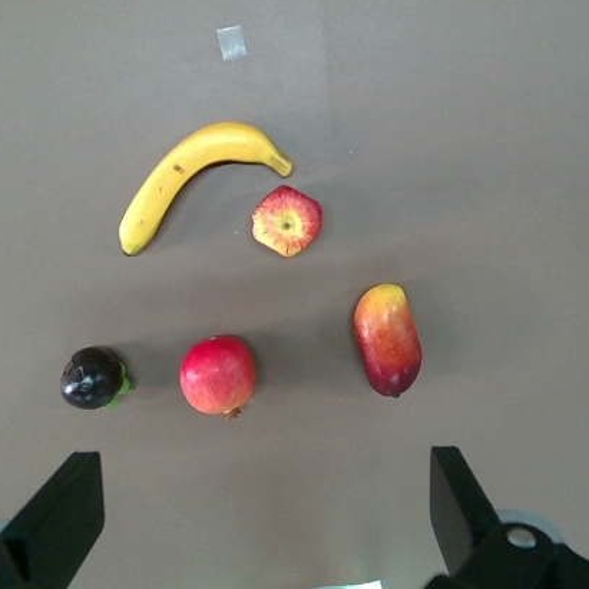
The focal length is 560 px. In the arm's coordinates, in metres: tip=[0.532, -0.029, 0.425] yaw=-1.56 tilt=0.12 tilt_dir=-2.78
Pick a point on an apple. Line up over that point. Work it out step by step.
Apple: pixel (287, 221)
Spot straight below the gripper: (277, 238)
Gap right in the image ≈ 0.009 m
Gap up in the image ≈ 0.016 m
Image right, in the arm's axes = (cos(yaw), sin(yaw)) = (cos(-1.56), sin(-1.56)) = (0.011, -1.000)
Image up, in the arm's axes = (-sin(yaw), cos(yaw)) = (1.000, 0.011)
Move = gap right × image right + gap up × image up = 0.009 × (0.011, -1.000) + 0.016 × (1.000, 0.011) = (0.016, -0.009) m
Target = tip + move = (0.532, -0.029) + (0.016, -0.009) = (0.548, -0.038) m
Length of the move = √(0.016² + (-0.009)²) = 0.018 m
Already lined up (within 0.02 m)? 0.018 < 0.02, so yes
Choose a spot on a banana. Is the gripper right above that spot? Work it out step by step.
Banana: pixel (175, 169)
Spot straight below the gripper: (277, 238)
Gap right in the image ≈ -0.096 m
Gap up in the image ≈ 0.065 m
Image right, in the arm's axes = (cos(yaw), sin(yaw)) = (cos(-1.56), sin(-1.56)) = (0.011, -1.000)
Image up, in the arm's axes = (-sin(yaw), cos(yaw)) = (1.000, 0.011)
Move = gap right × image right + gap up × image up = -0.096 × (0.011, -1.000) + 0.065 × (1.000, 0.011) = (0.064, 0.097) m
Target = tip + move = (0.532, -0.029) + (0.064, 0.097) = (0.596, 0.068) m
Length of the move = √(0.064² + 0.097²) = 0.116 m
Lined up (within 0.02 m)? 0.116 ≥ 0.02, so no
